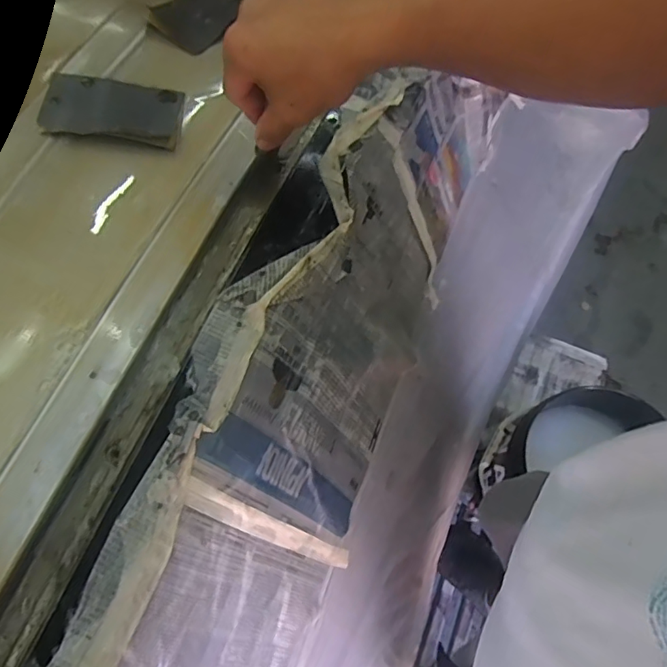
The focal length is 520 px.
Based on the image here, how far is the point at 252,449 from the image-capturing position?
1.291ft

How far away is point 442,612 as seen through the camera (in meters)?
1.122

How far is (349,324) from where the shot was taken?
1.607ft

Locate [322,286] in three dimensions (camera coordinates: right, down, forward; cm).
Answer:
(-0.9, -4.1, 45.0)

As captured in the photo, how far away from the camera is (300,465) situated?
1.430 ft

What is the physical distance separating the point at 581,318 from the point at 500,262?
1.572m

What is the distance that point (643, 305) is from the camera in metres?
2.343

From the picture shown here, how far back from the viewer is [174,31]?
1.711 feet

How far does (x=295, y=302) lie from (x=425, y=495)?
50.6 centimetres

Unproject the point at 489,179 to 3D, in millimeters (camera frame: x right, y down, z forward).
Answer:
(256, -252, 844)

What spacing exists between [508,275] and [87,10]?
2.475 ft

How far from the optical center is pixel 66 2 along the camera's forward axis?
541mm

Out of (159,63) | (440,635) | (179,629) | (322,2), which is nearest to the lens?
(322,2)

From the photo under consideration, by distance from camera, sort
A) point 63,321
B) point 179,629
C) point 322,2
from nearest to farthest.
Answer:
point 322,2 < point 179,629 < point 63,321

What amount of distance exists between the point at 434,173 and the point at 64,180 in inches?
16.39

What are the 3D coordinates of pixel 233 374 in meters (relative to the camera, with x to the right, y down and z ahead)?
(-0.075, 0.031, 0.387)

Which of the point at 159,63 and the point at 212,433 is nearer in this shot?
the point at 212,433

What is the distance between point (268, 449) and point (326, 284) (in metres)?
0.150

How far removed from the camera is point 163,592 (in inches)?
13.32

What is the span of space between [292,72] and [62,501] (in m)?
0.325

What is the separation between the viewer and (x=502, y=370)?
3.248ft

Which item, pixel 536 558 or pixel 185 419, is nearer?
pixel 185 419
